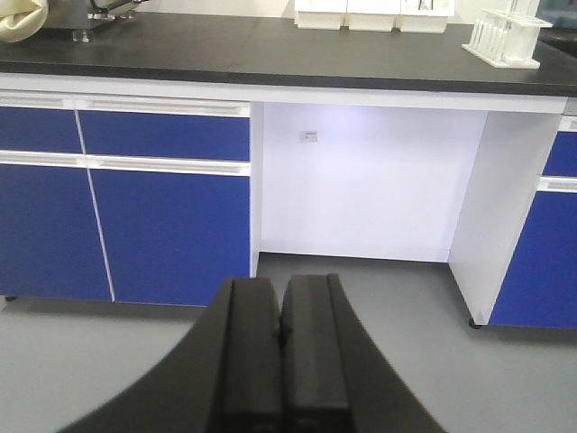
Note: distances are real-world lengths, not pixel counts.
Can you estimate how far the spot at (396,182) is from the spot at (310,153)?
roughly 0.9ft

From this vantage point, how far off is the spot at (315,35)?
roughly 4.2ft

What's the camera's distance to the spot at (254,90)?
roughly 3.1ft

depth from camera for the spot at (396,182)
roughly 4.6ft

